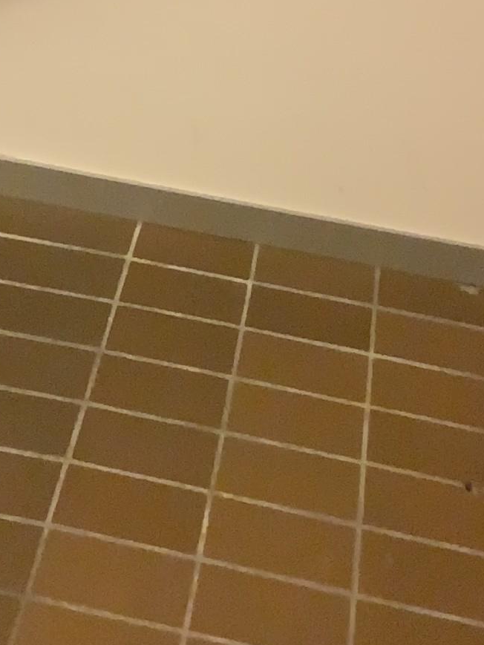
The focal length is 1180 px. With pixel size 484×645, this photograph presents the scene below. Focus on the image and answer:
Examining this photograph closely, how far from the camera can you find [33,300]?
1.87 metres

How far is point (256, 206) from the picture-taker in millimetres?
1963

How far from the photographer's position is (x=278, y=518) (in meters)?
1.65

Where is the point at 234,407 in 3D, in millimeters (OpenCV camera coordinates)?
(-12, 124, 1773)

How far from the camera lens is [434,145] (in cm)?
183

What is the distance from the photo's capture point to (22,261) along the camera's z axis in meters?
1.93

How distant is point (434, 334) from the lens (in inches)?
75.9

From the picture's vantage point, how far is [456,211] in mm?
1922

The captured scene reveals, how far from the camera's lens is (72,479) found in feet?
5.40

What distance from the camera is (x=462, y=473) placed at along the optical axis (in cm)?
175
